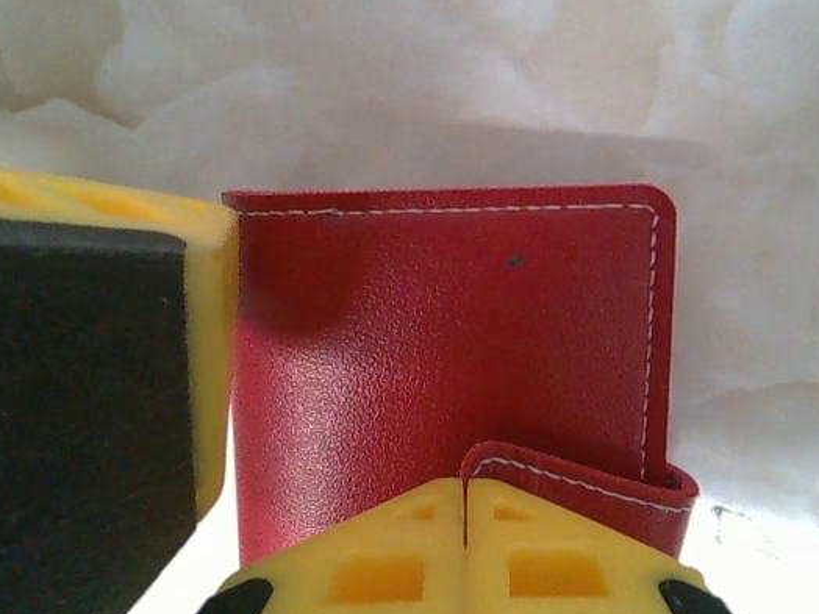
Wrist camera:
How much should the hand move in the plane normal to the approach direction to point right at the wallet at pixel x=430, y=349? Left by 0.6 cm, up by 2.2 cm
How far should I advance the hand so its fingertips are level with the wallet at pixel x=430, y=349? About 1.2 cm
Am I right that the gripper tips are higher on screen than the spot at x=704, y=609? Yes
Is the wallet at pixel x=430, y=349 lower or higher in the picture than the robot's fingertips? Higher
